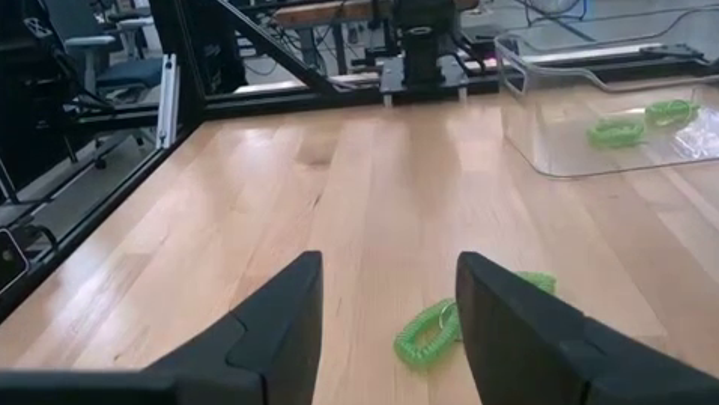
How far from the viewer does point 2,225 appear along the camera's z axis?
40.3 centimetres

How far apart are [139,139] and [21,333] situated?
517 millimetres

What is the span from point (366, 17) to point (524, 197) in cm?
167.9

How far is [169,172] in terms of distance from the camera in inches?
24.23

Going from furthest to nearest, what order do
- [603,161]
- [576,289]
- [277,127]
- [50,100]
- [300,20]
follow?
[300,20] > [50,100] > [277,127] > [603,161] > [576,289]

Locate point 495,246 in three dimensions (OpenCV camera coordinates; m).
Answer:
(0.108, 0.035, 0.392)

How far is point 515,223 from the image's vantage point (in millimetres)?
418

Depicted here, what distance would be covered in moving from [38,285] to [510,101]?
1.838 ft

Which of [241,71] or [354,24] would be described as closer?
[241,71]

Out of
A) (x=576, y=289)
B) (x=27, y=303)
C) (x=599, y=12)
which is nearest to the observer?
(x=576, y=289)

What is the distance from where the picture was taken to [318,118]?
2.401ft

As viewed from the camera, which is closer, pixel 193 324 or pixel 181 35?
pixel 193 324

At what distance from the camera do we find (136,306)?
0.373 meters

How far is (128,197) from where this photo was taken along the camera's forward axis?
565 mm

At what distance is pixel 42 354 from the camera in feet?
1.101

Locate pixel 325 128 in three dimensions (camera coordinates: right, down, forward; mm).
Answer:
(-48, -103, 687)

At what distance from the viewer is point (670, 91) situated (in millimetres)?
651

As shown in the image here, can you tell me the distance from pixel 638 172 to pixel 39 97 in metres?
0.887

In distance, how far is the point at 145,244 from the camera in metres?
0.456

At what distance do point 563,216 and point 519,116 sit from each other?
21.5cm

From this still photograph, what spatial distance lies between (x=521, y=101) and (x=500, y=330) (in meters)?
0.575

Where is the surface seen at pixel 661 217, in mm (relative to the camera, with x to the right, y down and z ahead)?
(244, 12, 400)

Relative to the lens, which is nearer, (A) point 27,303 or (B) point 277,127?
(A) point 27,303
